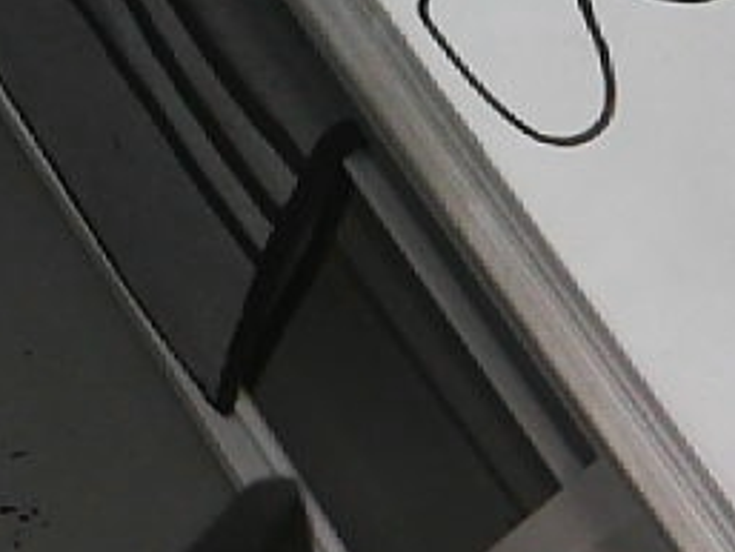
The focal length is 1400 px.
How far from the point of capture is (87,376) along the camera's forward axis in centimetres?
120.9

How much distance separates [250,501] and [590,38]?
0.839 feet

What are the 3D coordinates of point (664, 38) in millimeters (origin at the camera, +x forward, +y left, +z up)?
(333, -72, 58)

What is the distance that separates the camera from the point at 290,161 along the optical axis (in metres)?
0.53

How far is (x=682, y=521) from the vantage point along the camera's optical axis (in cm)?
34.6

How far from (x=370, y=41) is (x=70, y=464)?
2.802ft

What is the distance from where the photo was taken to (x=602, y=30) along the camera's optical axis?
1.125ft

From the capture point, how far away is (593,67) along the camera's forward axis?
13.62 inches

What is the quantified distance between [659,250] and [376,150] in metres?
0.17

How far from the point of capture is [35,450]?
1178 mm

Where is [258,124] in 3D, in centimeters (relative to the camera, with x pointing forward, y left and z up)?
(53.3, 4.0, 5.7)

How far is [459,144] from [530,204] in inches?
1.03

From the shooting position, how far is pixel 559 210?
1.174ft

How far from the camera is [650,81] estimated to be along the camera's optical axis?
0.34 metres

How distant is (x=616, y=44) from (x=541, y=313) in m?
0.07

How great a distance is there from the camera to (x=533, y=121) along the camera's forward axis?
35.8cm

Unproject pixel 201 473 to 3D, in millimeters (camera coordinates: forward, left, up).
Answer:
(1194, 131, -159)
